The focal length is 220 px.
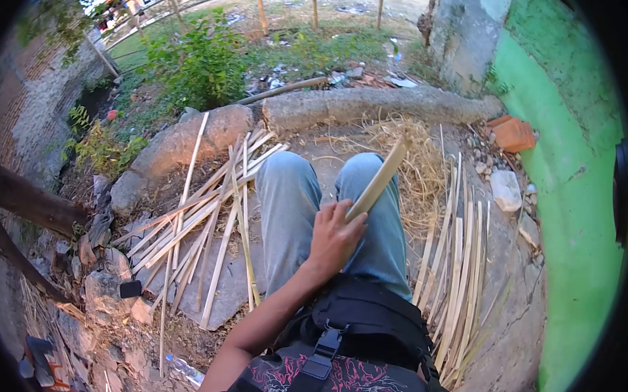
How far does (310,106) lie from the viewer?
3.566 ft

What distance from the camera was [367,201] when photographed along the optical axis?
418mm

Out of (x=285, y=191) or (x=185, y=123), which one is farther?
(x=185, y=123)

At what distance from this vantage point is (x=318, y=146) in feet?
3.508

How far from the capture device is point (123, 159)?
3.042 ft

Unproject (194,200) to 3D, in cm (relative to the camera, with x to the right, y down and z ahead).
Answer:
(-56.4, 2.0, 91.7)

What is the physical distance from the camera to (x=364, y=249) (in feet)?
1.428

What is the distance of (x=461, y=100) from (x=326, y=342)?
1584 millimetres

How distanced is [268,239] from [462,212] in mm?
938

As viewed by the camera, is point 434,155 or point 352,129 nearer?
point 434,155

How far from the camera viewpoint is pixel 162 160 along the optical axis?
39.26 inches

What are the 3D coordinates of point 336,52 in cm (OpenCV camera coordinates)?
(17.2, -99.1, 125.1)

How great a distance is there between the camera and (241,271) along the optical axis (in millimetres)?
790

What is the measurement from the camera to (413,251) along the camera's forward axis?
2.698ft

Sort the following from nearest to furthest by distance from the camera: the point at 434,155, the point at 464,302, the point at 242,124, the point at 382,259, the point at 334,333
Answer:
the point at 334,333
the point at 382,259
the point at 464,302
the point at 434,155
the point at 242,124

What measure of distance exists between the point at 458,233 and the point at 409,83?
168.1 cm

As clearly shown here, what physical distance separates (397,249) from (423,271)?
1.601ft

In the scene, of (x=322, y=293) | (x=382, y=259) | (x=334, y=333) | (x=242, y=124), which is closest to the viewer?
(x=334, y=333)

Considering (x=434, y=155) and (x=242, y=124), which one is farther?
(x=242, y=124)

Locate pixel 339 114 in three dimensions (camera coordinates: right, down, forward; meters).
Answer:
(0.142, -0.441, 1.114)

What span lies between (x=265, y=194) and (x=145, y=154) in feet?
3.376

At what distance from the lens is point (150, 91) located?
2.083 metres

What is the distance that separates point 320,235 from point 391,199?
7.02 inches
